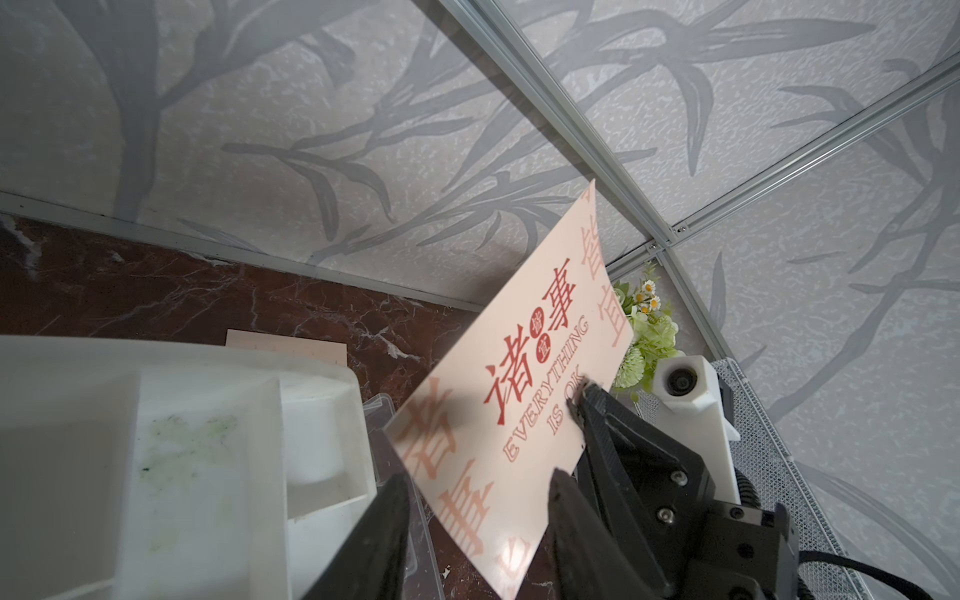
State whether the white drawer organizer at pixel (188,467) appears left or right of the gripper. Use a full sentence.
The lateral correction needed for the white drawer organizer at pixel (188,467) is to the left.
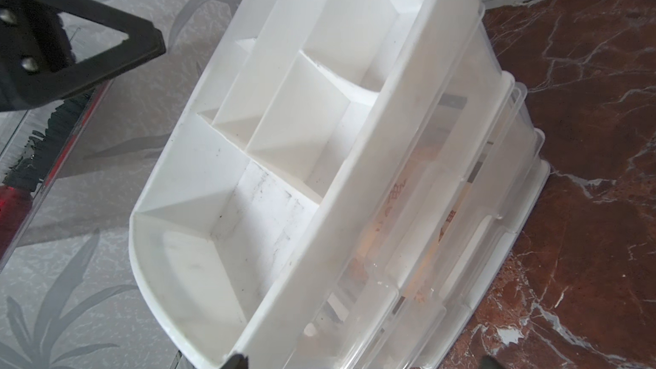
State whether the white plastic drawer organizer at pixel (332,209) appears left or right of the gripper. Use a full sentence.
The lateral correction needed for the white plastic drawer organizer at pixel (332,209) is to the left.
